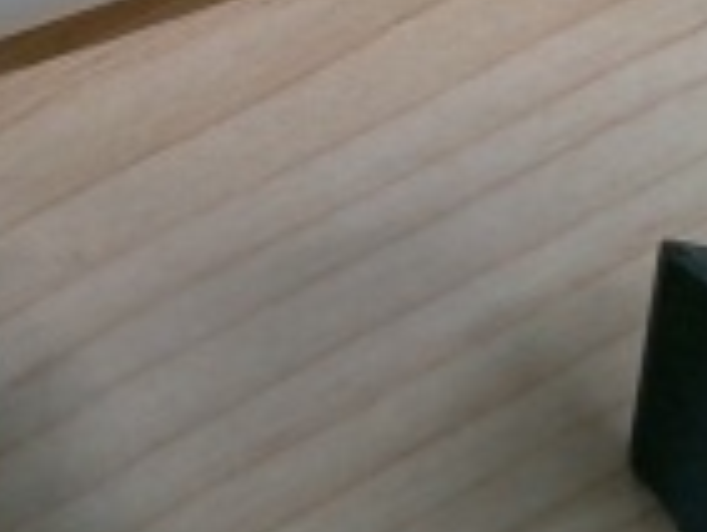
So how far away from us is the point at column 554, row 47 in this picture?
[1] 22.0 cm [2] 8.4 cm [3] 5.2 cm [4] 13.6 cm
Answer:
4
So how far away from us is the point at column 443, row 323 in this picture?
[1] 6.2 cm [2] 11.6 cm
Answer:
2
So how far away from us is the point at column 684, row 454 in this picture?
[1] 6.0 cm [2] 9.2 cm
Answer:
2
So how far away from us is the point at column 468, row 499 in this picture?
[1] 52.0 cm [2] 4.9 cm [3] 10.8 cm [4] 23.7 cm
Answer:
3
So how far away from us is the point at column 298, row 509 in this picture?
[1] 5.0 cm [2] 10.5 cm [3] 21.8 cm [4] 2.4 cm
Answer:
2
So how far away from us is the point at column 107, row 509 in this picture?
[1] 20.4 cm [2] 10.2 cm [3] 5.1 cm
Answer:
2
